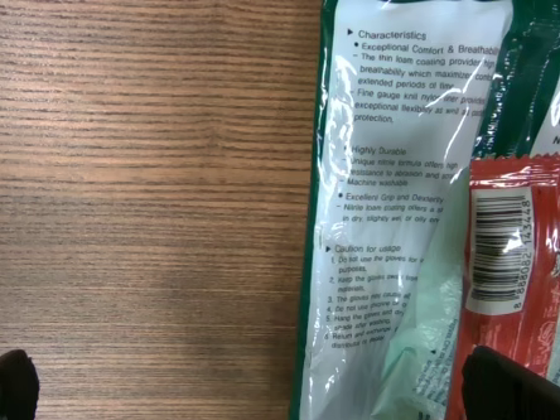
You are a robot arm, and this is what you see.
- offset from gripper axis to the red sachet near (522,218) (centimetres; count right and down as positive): [6.6, -3.2]
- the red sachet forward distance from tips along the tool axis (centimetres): 1.7
